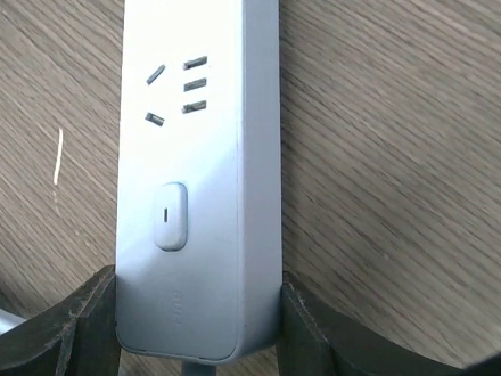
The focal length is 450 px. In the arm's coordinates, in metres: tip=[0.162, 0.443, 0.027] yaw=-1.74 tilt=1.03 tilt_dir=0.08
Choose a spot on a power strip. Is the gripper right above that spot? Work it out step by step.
Power strip: at (199, 187)
Going straight down, the gripper lands at: (201, 283)
Error right in the image ~ 0.012 m
Error up in the image ~ 0.026 m
Image right, in the arm's axes = (cos(yaw), sin(yaw)) = (cos(-1.74), sin(-1.74)) = (-0.168, -0.986)
Image up, in the arm's axes = (-sin(yaw), cos(yaw)) = (0.986, -0.168)
Move = error right * image right + error up * image up = 0.012 * (-0.168, -0.986) + 0.026 * (0.986, -0.168) = (0.024, -0.016) m
Target = tip + move = (0.162, 0.443) + (0.024, -0.016) = (0.186, 0.427) m
Distance to move = sqrt(0.024**2 + (-0.016)**2) = 0.029 m
Lined up (within 0.02 m)? 0.029 >= 0.02, so no
